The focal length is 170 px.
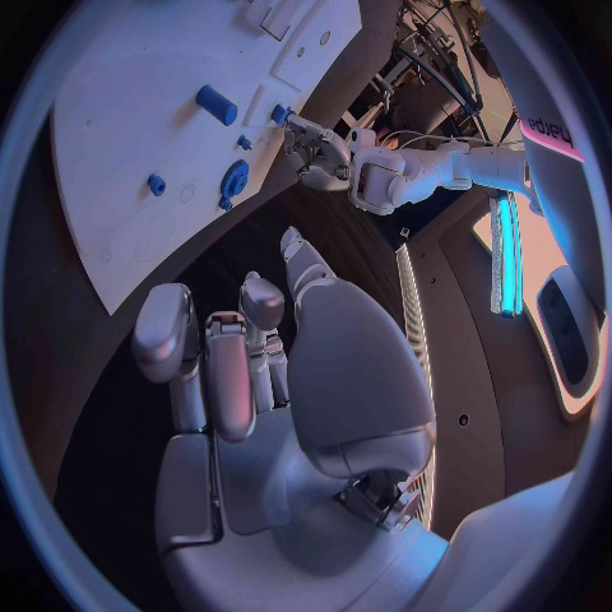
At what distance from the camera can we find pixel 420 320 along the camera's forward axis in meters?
1.611

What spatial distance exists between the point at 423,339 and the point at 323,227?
4.318 feet

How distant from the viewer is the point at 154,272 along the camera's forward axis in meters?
0.214

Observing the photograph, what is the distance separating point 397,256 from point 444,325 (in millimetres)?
1568

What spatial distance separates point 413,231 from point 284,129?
3.024m

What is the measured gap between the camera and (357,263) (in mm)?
1586

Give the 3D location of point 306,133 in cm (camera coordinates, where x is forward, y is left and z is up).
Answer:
(23.8, -0.9, 23.8)

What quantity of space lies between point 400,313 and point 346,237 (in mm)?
1015

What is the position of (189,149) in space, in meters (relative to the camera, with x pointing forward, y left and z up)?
(0.127, 0.116, 0.130)

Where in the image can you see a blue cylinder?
(214,103)

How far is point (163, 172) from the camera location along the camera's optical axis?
11.1 cm

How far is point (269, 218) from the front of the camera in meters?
1.031

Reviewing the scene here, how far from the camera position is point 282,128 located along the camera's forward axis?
0.265 m

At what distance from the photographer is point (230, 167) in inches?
8.80

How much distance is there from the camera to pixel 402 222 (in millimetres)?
2448

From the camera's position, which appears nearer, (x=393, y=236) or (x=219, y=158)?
(x=219, y=158)

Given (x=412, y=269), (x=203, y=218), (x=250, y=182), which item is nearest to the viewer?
(x=203, y=218)

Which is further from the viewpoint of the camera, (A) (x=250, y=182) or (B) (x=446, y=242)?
(B) (x=446, y=242)
